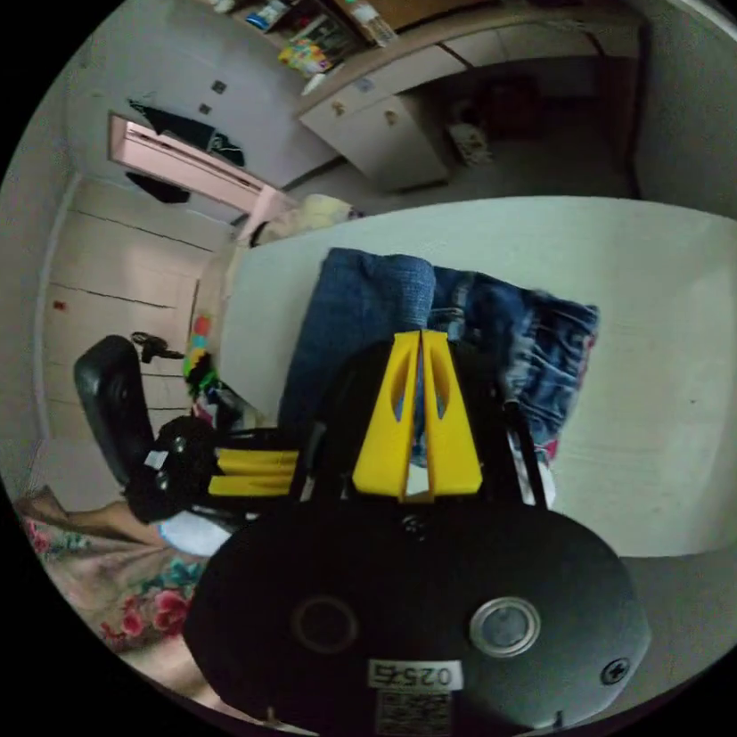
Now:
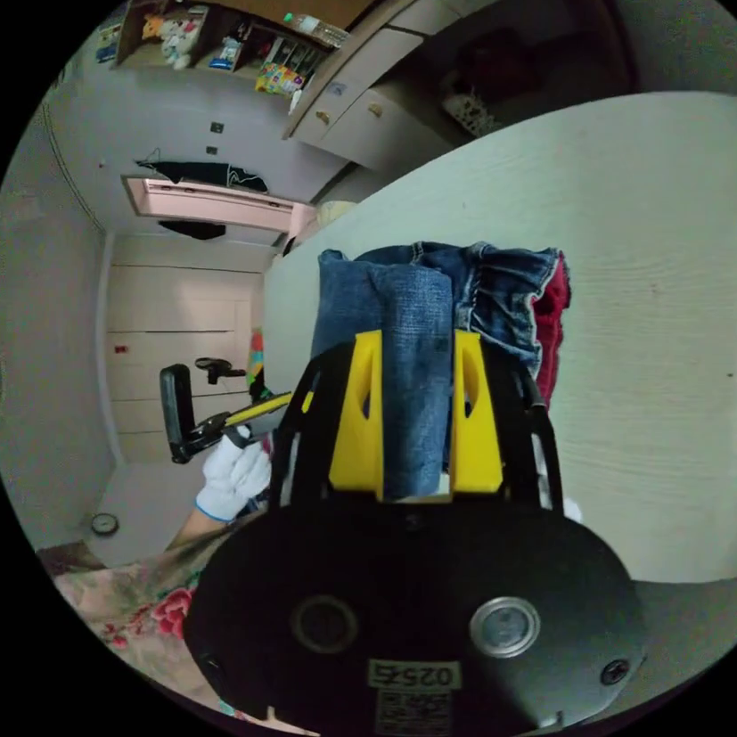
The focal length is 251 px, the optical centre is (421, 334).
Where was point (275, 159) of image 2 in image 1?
[265, 135]
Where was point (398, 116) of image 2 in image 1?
[409, 129]
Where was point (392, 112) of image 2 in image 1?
[405, 124]
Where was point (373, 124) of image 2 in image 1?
[383, 129]
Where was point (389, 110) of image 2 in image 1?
[403, 121]
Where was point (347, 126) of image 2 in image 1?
[356, 124]
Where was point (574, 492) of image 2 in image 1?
[592, 492]
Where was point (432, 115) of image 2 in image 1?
[437, 136]
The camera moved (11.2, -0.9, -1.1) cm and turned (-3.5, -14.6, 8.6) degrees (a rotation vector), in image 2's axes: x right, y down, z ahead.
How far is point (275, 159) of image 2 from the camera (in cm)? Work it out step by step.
Same point in image 1: (265, 135)
Lens distortion: too large to triangulate
Depth by eye ≈ 135.6 cm
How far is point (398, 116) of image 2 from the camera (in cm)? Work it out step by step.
Same point in image 1: (409, 129)
Lens distortion: too large to triangulate
Depth by eye ≈ 73.8 cm
